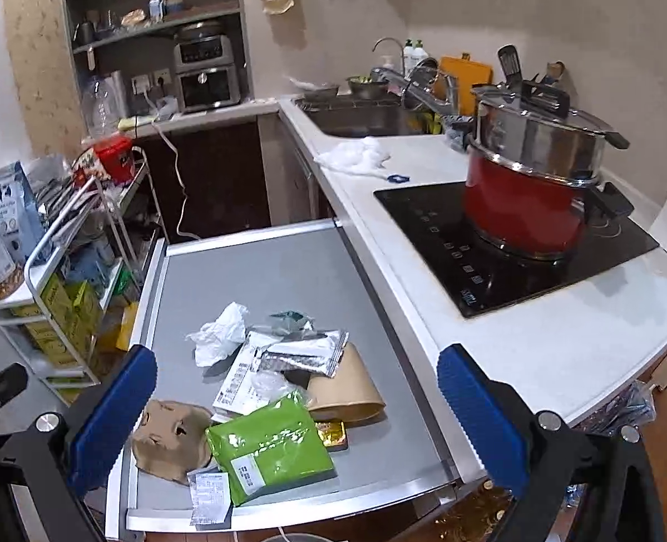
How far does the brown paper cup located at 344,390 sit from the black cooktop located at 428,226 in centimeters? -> 25.3 centimeters
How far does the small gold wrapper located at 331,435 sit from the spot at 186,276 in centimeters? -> 40.0 centimeters
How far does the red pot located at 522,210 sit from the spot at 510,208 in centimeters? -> 1.6 centimeters
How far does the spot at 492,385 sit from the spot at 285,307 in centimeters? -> 45.6 centimeters
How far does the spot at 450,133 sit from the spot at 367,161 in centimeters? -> 24.2 centimeters
